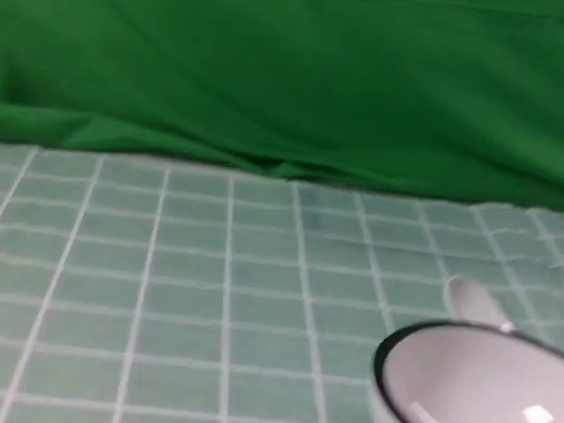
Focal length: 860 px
i need the depth for the surface at [92, 192] Answer: 23.2 inches
i need the depth for the surface at [526, 285] Answer: 22.4 inches
i need the depth for the surface at [127, 259] Answer: 20.6 inches
i need the depth for the surface at [442, 4] Answer: 24.8 inches
